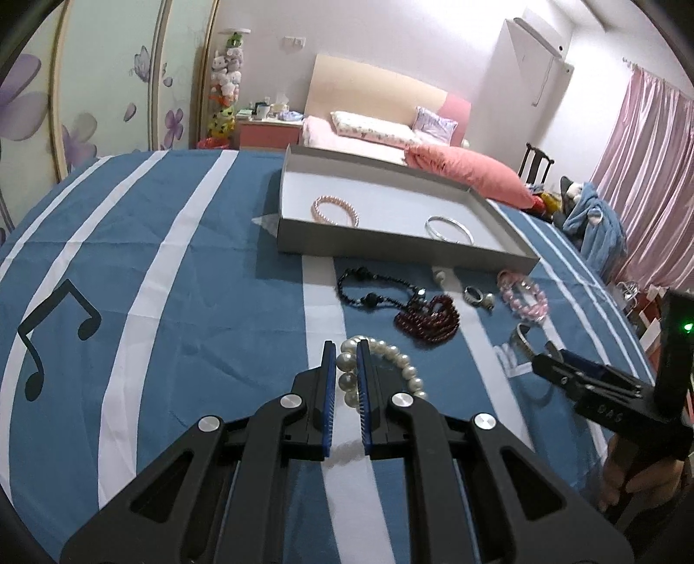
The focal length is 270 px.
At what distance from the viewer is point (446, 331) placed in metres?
0.200

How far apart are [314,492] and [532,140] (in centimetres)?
356.8

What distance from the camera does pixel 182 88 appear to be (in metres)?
1.162

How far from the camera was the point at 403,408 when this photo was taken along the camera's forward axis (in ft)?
0.234

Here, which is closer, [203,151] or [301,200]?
[301,200]

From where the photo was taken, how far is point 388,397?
0.079 metres

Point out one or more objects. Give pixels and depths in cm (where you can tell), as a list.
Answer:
- dark red bead bracelet (429, 320)
- black bead necklace (369, 288)
- white pearl bracelet (403, 368)
- grey tray (391, 249): 23.7 cm
- thin silver bangle (449, 228)
- small pink bead bracelet (335, 209)

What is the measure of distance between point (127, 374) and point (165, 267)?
94 millimetres

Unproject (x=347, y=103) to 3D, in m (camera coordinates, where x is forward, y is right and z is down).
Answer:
(1.807, 0.010, -1.430)

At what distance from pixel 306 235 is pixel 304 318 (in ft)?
0.229

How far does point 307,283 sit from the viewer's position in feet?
0.673

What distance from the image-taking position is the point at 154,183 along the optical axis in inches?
10.19

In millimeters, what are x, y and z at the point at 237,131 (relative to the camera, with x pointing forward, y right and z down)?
(1653, -809, -1119)

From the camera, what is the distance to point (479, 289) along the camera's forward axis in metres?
0.258

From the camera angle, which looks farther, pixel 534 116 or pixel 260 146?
pixel 534 116

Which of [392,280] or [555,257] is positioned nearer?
[392,280]

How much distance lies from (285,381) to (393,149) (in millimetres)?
1861

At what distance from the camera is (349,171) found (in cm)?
37.1
